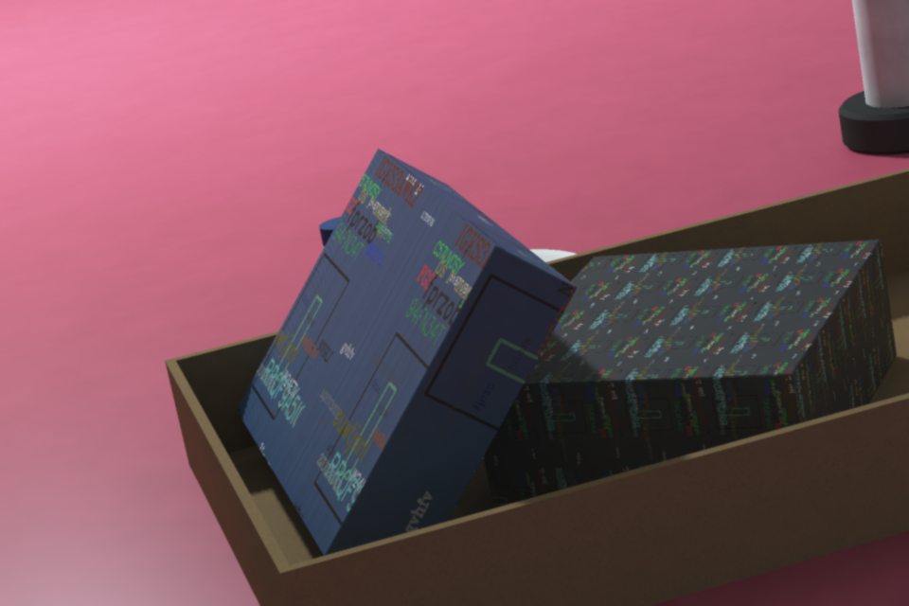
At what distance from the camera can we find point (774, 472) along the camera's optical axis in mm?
1290

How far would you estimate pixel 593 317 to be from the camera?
4.923 feet

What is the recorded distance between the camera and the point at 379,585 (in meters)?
1.248

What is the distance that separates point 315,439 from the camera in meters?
1.435

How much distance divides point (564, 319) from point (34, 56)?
186.2cm

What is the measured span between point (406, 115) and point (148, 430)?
0.852 m

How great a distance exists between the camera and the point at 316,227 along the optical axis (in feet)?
7.026

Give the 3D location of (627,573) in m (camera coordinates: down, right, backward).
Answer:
(0.143, 0.091, -1.283)

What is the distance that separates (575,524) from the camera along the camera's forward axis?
126.8cm

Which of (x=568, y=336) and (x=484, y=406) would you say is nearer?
(x=484, y=406)

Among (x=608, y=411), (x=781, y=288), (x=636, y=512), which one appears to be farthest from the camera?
(x=781, y=288)

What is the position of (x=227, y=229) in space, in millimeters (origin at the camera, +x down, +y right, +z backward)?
(-66, -205, -2192)

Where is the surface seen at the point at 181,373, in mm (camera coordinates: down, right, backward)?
(46, -177, -1572)

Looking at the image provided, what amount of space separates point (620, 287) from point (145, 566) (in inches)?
13.67

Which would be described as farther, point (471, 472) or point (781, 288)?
point (781, 288)

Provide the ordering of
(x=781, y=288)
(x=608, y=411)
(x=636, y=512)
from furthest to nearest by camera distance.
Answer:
(x=781, y=288) > (x=608, y=411) > (x=636, y=512)

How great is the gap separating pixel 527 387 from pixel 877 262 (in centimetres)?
26.6

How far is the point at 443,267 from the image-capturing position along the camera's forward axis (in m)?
1.374

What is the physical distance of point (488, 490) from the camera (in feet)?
4.848

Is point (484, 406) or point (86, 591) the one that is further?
point (86, 591)

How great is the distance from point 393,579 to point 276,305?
71.4 cm

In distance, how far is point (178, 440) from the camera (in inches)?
66.01

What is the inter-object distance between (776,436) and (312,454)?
29.1 centimetres
